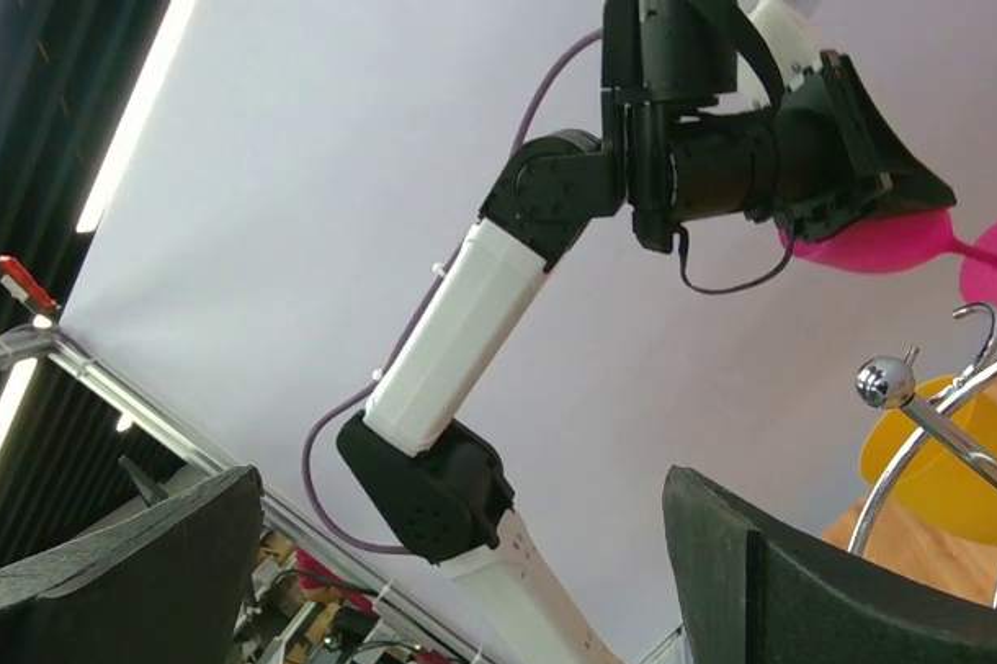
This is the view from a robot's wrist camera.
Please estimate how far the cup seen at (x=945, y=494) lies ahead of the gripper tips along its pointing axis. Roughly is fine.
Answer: around 13 centimetres
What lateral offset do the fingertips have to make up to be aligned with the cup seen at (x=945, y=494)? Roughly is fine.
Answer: 27 centimetres right
